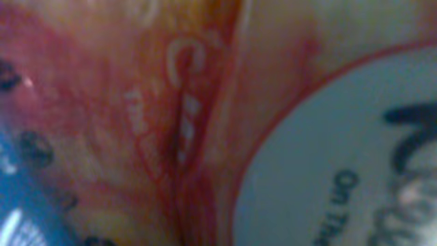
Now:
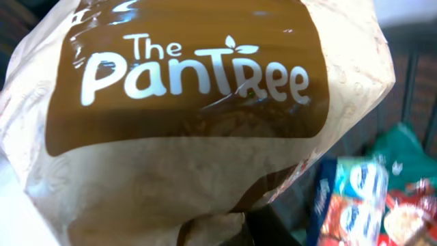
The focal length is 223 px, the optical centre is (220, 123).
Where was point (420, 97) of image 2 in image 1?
out of view
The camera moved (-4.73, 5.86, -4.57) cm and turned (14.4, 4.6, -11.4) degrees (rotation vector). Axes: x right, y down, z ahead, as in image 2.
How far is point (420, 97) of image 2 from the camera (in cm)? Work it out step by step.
In image 1: out of view, so can't triangulate
Depth by eye ≈ 28.1 cm
